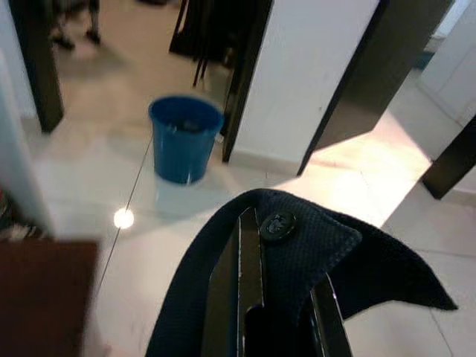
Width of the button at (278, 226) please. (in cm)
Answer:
Roughly 1.0 cm.
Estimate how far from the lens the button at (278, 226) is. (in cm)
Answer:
Approximately 8.1 cm.
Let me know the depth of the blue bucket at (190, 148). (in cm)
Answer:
Somewhere near 102.1 cm.
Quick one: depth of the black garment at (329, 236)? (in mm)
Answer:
Depth: 71 mm.
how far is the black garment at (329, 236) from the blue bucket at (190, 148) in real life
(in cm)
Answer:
The distance is about 97.5 cm.
